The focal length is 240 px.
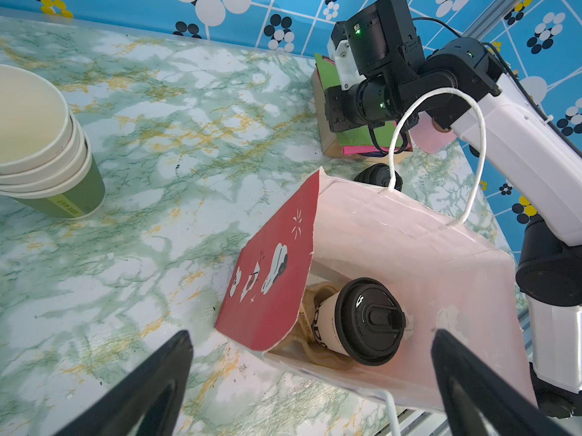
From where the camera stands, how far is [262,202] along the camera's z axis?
0.430m

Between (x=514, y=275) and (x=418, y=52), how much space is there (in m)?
0.238

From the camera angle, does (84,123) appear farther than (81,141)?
Yes

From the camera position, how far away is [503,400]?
6.1 cm

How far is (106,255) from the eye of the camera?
336mm

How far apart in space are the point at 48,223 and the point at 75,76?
0.710 feet

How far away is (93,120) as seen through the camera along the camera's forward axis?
0.377m

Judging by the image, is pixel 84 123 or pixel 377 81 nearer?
pixel 377 81

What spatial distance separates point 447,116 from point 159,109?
0.427 meters

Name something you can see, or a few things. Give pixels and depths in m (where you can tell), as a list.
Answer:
- brown pulp tray (327, 362)
- takeout coffee (362, 321): 0.273 m
- paper bag (399, 245): 0.263 m

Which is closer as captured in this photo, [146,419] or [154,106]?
[146,419]

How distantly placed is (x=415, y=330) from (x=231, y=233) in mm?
283

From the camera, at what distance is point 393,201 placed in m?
0.192

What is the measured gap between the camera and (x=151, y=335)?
0.328 meters

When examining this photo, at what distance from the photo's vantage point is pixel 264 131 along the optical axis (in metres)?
0.473

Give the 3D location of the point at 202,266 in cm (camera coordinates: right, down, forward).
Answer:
(-12.5, 6.5, 36.9)

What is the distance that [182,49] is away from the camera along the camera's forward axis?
46.3 cm

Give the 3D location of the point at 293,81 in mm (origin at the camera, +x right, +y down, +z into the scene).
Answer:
(7, -290, 539)
